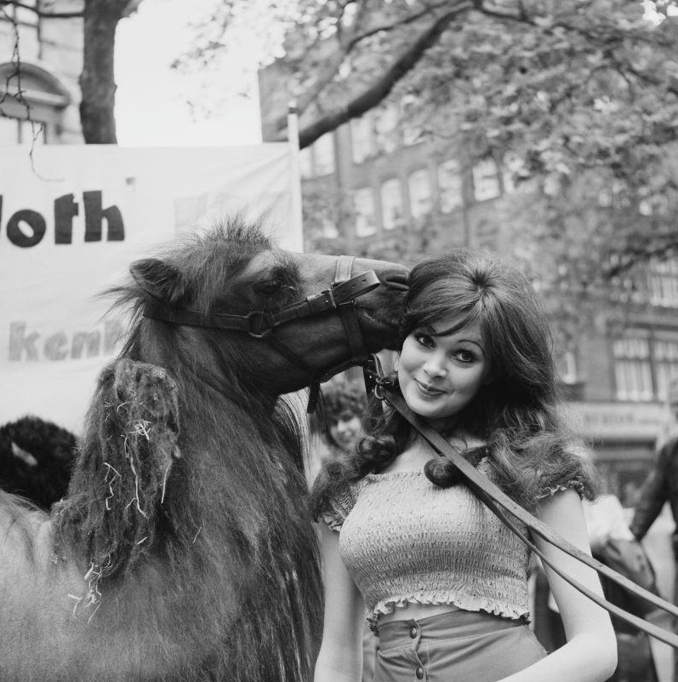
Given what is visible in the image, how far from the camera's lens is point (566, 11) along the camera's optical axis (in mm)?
7336

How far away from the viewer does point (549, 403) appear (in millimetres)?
2346

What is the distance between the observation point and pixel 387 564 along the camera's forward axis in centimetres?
217

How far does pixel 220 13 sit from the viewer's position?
26.1 ft

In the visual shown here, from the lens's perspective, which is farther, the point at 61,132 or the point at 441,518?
the point at 61,132

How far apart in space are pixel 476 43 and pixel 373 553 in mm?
6281

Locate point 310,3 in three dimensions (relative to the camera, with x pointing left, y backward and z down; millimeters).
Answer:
(192, -7625, -2298)

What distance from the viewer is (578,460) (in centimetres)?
216

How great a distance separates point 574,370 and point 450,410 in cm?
3030

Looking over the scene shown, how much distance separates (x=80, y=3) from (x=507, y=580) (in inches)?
303

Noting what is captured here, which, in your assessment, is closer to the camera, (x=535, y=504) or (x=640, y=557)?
(x=535, y=504)

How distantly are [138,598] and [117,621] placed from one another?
64 millimetres

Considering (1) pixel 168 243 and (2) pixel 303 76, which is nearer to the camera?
(1) pixel 168 243

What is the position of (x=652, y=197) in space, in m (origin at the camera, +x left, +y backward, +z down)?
(-3.40, -12.19, -1.55)

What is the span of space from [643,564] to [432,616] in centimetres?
369

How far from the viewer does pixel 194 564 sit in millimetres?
2317

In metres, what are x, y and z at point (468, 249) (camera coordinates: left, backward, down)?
(-0.28, -2.41, -0.20)

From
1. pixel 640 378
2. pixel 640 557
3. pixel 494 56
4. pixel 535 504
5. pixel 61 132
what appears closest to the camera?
pixel 535 504

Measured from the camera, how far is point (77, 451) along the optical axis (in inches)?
100

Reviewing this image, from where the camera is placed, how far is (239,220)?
2938mm

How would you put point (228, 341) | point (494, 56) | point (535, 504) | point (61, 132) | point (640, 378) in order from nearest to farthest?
point (535, 504)
point (228, 341)
point (494, 56)
point (61, 132)
point (640, 378)

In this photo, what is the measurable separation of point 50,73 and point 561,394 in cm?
1310

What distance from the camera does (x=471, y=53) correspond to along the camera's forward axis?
7.84 m
